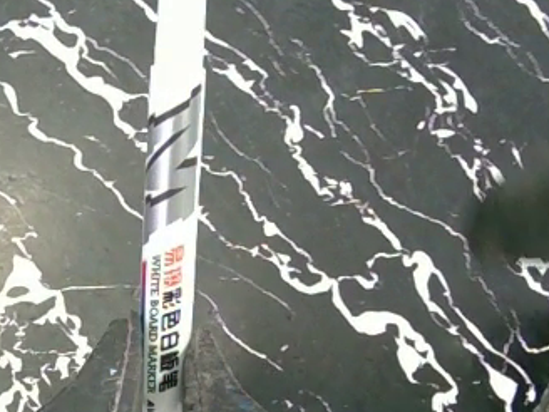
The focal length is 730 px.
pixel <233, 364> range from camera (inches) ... 12.6
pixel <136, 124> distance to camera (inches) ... 13.2
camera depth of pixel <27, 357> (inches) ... 10.9
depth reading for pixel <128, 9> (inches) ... 13.9
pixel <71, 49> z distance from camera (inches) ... 13.0
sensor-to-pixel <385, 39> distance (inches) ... 17.1
